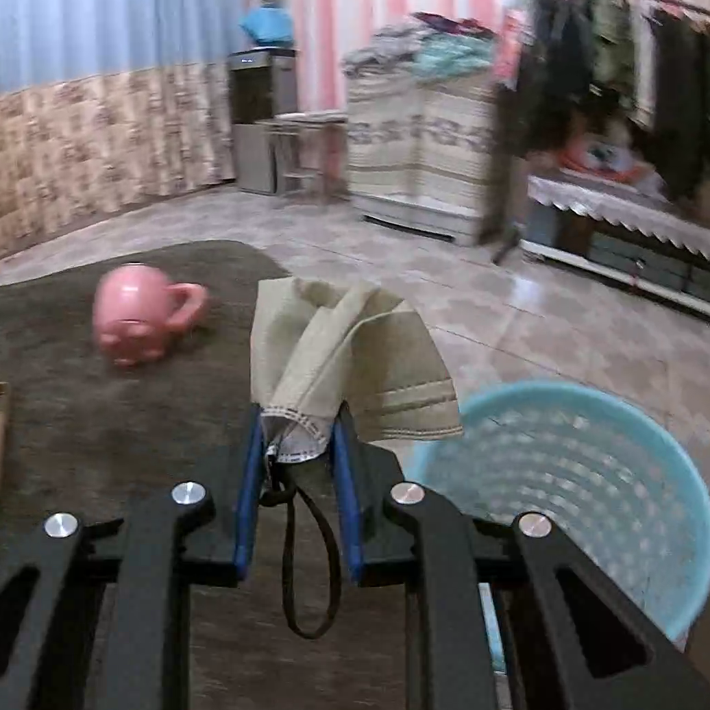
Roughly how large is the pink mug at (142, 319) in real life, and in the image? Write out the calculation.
Actual size ≈ 9.3 cm
Opposite edges: (124, 367), (162, 271)
Apparent size = √((162 − 124)² + (367 − 271)²) = 103 px
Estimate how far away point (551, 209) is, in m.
1.65
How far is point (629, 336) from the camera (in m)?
1.21
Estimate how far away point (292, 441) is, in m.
0.10
